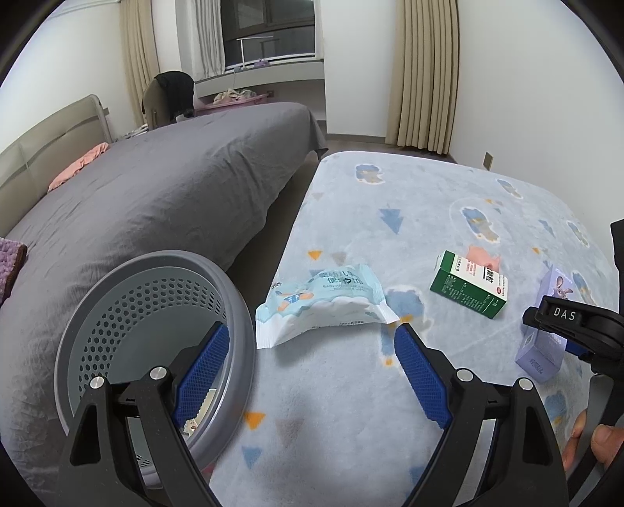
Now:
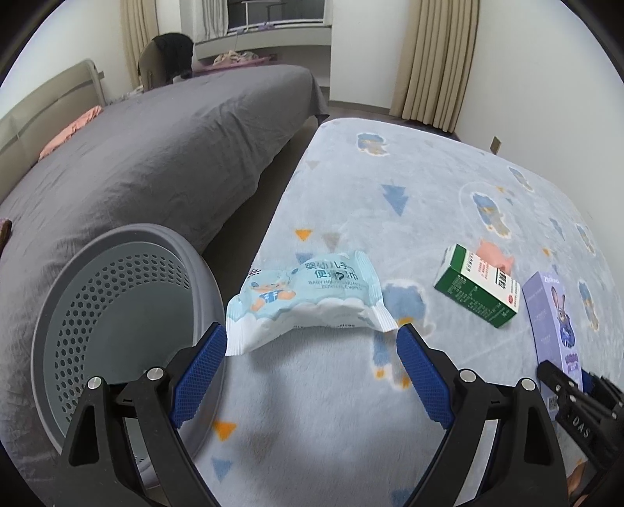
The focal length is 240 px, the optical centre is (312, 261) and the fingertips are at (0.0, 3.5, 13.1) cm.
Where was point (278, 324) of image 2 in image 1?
[300, 321]
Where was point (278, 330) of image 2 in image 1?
[300, 327]
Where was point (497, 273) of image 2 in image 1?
[485, 270]
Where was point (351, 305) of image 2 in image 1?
[358, 302]
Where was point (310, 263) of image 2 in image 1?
[322, 273]
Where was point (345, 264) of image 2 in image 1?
[351, 273]
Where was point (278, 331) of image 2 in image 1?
[300, 328]
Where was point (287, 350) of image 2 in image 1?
[307, 347]
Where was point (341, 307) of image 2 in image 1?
[350, 304]
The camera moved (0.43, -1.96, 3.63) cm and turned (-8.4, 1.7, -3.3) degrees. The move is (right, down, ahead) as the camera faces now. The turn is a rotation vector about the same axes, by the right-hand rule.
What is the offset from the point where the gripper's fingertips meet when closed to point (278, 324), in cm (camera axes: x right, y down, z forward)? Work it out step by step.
In image 1: (300, 321)
Lens distortion: small
Corrected for the turn = (300, 321) rotated by (8.4, -1.7, 3.3) degrees = (291, 284)
Shift in y = 284 - 324 = -40 px
Pixels from centre = 284 - 261 = 23 px
Depth = (focal length * move down - pixels from centre * move ahead) / shift = (240 * (-1.96) - 23 * 3.63) / (-40) = (-470.4 - 83.49) / (-40) = -553.89 / (-40) = 13.8 cm
Right of the camera ~ -2.0 cm
Down from the camera ~ 3.8 cm
From the fingertips = (right, down, depth) - fingertips = (-2.0, 3.8, 13.8) - (0.0, 3.5, 13.1) = (-2.0, 0.3, 0.7) cm
Is that point where the fingertips would close? maybe
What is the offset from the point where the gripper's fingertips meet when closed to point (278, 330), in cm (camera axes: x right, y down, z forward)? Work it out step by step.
In image 1: (300, 327)
Lens distortion: small
Corrected for the turn = (300, 327) rotated by (8.4, -1.7, 3.3) degrees = (291, 290)
Shift in y = 290 - 330 = -40 px
Pixels from centre = 290 - 261 = 29 px
Depth = (focal length * move down - pixels from centre * move ahead) / shift = (240 * (-1.96) - 29 * 3.63) / (-40) = (-470.4 - 105.27) / (-40) = -575.67 / (-40) = 14.4 cm
Right of the camera ~ -2.1 cm
Down from the camera ~ 4.3 cm
From the fingertips = (right, down, depth) - fingertips = (-2.1, 4.3, 14.4) - (0.0, 3.5, 13.1) = (-2.1, 0.8, 1.3) cm
Is that point where the fingertips would close? maybe
